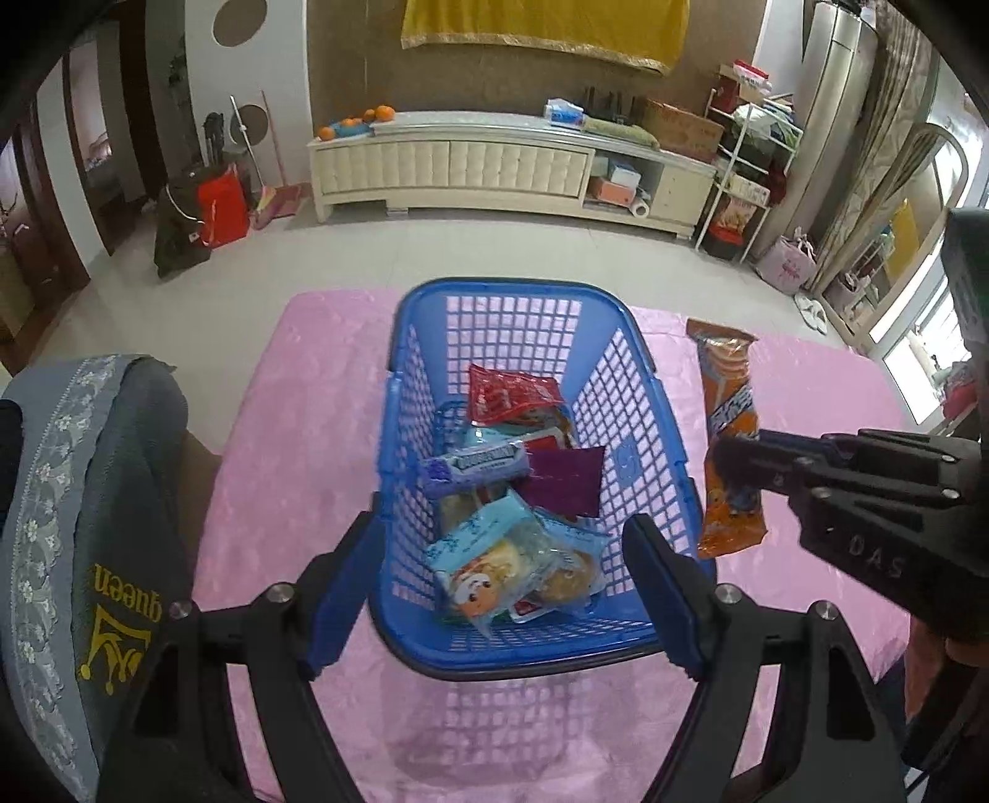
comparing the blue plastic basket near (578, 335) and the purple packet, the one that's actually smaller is the purple packet.
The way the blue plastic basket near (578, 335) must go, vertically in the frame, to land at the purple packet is down.
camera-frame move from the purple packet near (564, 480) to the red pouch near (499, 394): 0.048 m to the left, 0.066 m up and 0.049 m forward
